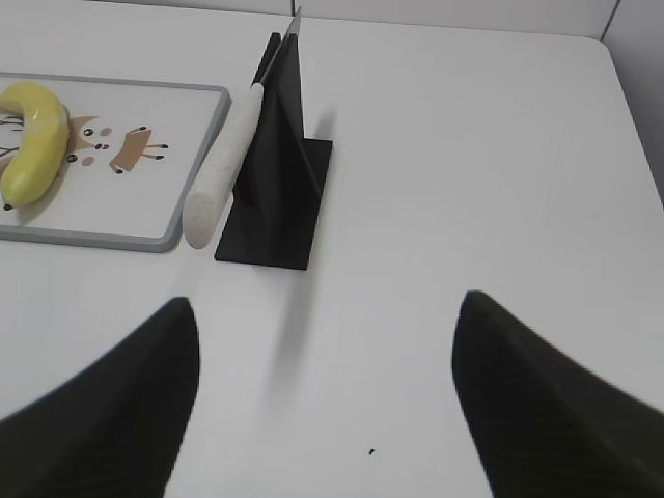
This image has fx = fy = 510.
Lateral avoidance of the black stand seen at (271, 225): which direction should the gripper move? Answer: right
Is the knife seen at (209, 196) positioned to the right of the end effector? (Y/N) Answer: N
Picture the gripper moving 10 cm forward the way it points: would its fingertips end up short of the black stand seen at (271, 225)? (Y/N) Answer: Y
